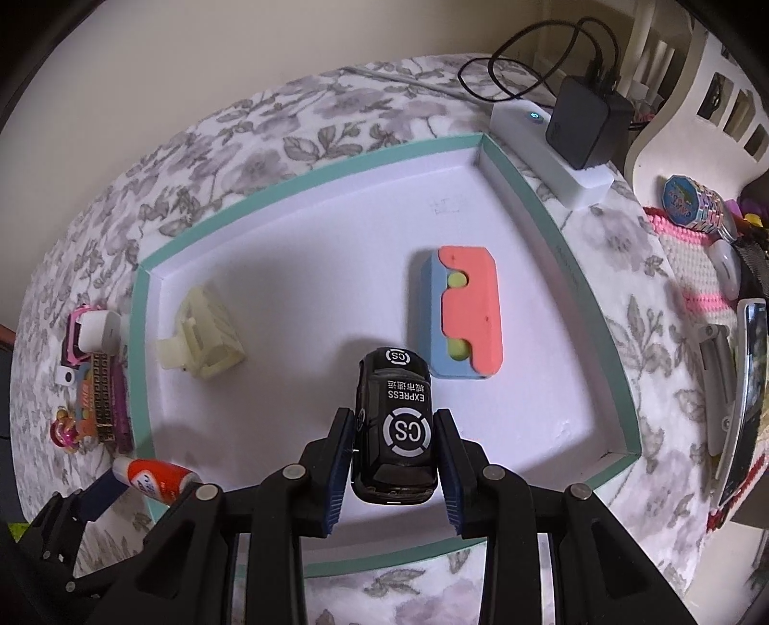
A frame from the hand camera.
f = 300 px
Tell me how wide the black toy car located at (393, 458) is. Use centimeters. approximately 2.8 cm
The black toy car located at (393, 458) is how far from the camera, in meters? approximately 0.093 m
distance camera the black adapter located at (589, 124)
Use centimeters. approximately 11.6 cm
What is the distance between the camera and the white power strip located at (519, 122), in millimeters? approximately 173 mm
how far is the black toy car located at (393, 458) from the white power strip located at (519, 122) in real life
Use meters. approximately 0.248 m
